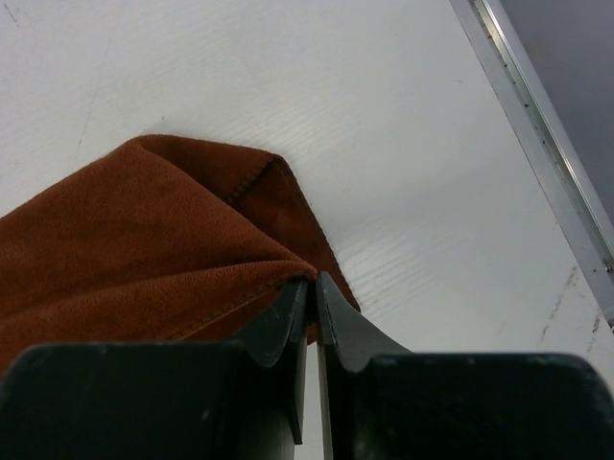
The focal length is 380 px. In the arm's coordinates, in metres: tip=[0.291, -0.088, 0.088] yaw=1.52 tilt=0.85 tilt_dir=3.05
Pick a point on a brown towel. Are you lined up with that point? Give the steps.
Brown towel: pixel (169, 240)
Where the gripper would land if it went straight down: (311, 281)
Offset right in the picture ≈ -0.075 m
Offset up in the picture ≈ 0.014 m
Picture right, in the arm's axes = (cos(yaw), sin(yaw)) = (cos(1.52), sin(1.52)) = (0.051, 0.999)
Picture up, in the arm's axes = (-sin(yaw), cos(yaw)) = (-0.999, 0.051)
Move = offset right × picture right + offset up × picture up = -0.075 × (0.051, 0.999) + 0.014 × (-0.999, 0.051) = (-0.018, -0.074) m
New position = tip + move = (0.291, -0.088) + (-0.018, -0.074) = (0.273, -0.162) m
Length of the move = √((-0.018)² + (-0.074)²) = 0.076 m
Lined up (within 0.02 m)? 0.076 ≥ 0.02, so no
